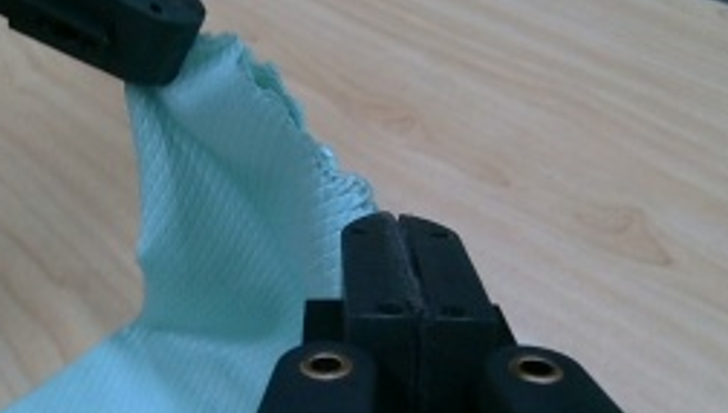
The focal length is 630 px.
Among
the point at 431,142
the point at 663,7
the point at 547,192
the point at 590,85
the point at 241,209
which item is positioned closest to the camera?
the point at 241,209

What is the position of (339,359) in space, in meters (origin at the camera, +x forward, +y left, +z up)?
(0.068, 0.003, -0.017)

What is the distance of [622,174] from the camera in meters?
0.262

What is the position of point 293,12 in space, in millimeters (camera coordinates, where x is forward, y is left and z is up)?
(361, 40, 109)

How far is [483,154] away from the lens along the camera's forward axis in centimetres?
27.5

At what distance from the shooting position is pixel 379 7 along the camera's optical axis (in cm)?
35.9

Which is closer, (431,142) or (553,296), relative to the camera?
(553,296)

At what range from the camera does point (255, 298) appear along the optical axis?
0.192 m

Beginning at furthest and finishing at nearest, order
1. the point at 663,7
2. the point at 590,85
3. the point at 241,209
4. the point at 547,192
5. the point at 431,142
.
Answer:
the point at 663,7
the point at 590,85
the point at 431,142
the point at 547,192
the point at 241,209

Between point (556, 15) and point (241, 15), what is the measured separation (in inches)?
6.80

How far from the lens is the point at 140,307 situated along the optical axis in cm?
22.9

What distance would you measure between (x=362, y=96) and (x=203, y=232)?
14.7 centimetres

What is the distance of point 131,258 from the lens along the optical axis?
24.7 cm

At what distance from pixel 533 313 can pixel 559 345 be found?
15 mm

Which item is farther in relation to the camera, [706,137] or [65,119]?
[65,119]

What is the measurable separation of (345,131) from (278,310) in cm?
11.9

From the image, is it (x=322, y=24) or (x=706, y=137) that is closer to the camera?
(x=706, y=137)

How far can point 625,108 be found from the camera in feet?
0.949

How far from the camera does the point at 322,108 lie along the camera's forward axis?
30.2 cm

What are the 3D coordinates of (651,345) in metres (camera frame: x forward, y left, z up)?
(0.209, -0.095, -0.046)

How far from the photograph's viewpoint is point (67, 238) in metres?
0.256

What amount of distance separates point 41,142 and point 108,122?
32 millimetres

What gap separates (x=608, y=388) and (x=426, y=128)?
138mm
